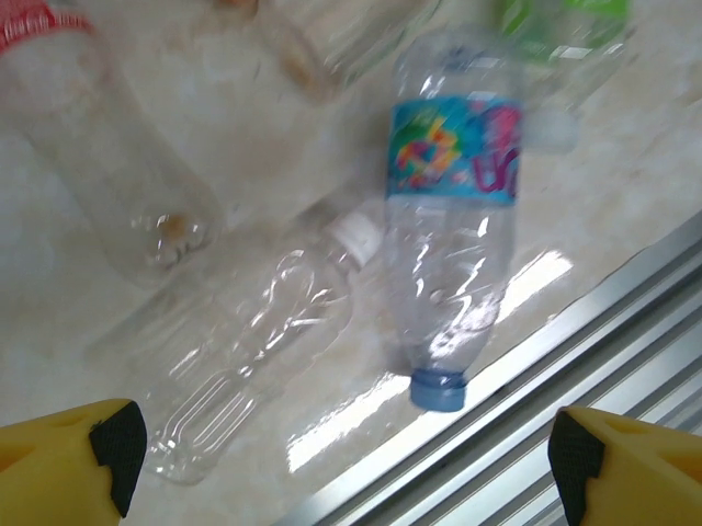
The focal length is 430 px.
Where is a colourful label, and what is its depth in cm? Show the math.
Pixel: (453, 150)
Edge pixels: (391, 142), (519, 152)
Apparent span = sqrt((519 - 391)^2 + (152 - 142)^2) = 128 px
Real span: about 6.3 cm
Distance from the camera = focal length * real span / apparent span = 430 * 6.3 / 128 = 21.2 cm
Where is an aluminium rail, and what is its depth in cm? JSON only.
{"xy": [570, 362], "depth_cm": 29.0}
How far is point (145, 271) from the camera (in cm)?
25.4
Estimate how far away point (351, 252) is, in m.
0.231
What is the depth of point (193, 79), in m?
0.254
